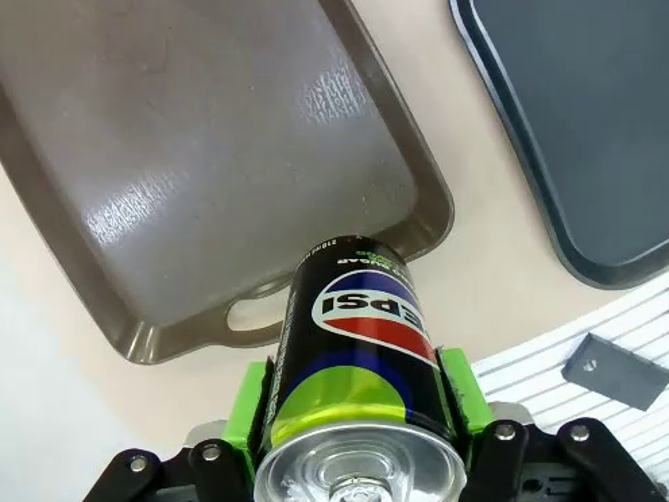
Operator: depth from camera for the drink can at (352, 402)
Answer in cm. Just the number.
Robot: 10.3
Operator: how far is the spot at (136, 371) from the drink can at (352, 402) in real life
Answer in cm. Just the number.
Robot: 33.2
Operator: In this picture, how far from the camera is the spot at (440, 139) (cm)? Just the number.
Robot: 29.3
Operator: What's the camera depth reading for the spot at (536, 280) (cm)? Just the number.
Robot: 32.6
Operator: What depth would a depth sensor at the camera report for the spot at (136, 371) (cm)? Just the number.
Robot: 38.0
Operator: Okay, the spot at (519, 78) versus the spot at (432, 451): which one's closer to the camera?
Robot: spot at (432, 451)
